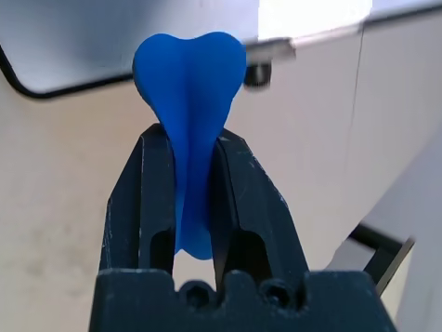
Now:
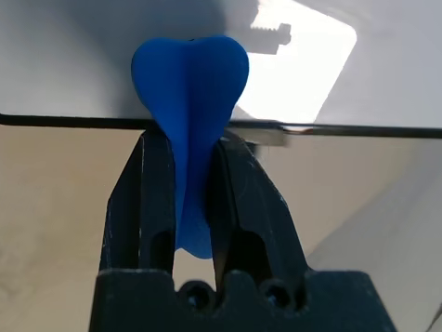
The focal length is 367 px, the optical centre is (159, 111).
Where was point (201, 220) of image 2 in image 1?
on the gripper
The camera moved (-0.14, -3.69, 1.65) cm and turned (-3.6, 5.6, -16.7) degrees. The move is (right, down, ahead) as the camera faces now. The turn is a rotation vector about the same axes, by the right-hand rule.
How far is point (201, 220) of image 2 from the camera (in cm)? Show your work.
Same point in image 1: it moves with the camera, so can't triangulate
Estimated depth: about 11.4 cm
